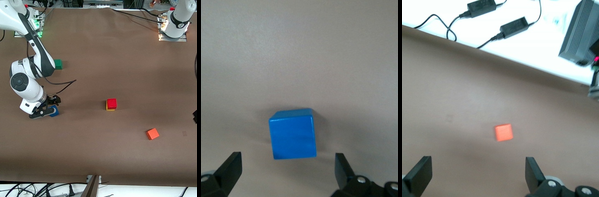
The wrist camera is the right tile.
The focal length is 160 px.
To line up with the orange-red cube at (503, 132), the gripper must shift right.
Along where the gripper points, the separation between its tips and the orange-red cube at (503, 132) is 0.37 m.
